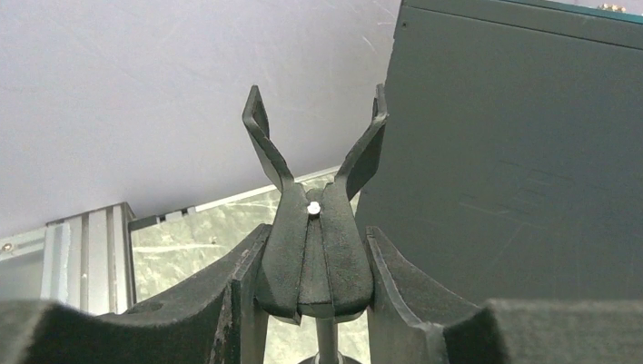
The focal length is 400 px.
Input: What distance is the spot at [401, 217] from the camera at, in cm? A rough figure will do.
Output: Roughly 37 centimeters.
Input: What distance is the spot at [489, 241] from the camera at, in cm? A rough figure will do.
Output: Roughly 35 centimeters.
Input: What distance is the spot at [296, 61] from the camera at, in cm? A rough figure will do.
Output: Roughly 48 centimeters.
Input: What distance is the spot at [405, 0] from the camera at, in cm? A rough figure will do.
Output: Roughly 31 centimeters.
